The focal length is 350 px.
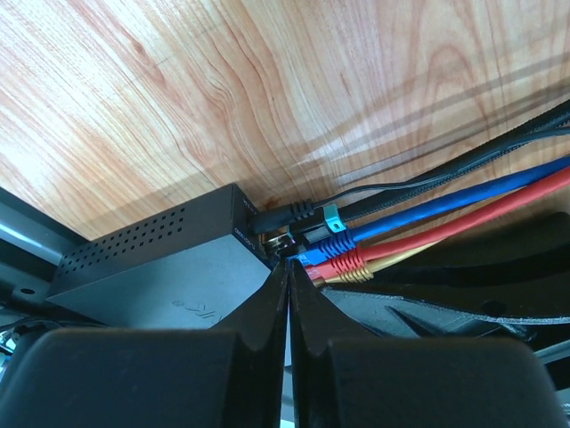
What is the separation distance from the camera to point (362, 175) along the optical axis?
143mm

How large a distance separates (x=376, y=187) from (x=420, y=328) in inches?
3.13

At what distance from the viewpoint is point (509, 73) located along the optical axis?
4.38 inches

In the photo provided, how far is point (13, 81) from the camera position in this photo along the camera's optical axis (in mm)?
102

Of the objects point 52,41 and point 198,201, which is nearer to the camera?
point 52,41

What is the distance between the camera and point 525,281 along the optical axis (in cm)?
15.0

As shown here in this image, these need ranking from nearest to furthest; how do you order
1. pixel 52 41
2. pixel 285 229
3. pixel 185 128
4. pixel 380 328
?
pixel 52 41
pixel 185 128
pixel 285 229
pixel 380 328

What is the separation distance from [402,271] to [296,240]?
6.6 centimetres

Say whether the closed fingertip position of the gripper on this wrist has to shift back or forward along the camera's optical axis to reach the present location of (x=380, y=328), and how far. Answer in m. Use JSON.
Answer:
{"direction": "forward", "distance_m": 0.028}

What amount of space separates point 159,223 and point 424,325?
0.132 m

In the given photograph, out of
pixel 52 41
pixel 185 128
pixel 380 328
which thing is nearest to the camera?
pixel 52 41

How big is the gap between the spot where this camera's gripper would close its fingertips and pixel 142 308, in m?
0.079

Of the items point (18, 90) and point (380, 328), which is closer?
point (18, 90)

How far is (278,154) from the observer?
131mm

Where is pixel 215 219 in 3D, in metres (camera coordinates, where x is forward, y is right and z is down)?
(0.132, -0.028, 0.001)

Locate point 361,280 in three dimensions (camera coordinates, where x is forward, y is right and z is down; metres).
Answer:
(0.167, 0.034, 0.031)

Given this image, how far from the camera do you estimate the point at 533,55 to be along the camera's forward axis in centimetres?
10.7

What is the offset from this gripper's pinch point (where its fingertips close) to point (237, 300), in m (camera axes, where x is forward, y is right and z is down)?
(0.012, -0.024, 0.018)

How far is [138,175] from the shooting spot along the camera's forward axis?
0.134 m

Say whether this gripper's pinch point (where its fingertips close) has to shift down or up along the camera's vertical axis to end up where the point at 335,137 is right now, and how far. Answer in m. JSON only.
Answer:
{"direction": "up", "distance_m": 0.049}

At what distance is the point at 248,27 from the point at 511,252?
15.0 cm

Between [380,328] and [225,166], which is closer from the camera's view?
[225,166]

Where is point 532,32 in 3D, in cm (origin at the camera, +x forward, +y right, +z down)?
(10.1, 7.1, -5.4)

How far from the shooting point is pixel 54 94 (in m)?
0.106

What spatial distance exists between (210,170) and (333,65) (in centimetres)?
6.0

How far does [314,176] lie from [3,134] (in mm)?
110

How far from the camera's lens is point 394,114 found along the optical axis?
4.75 inches
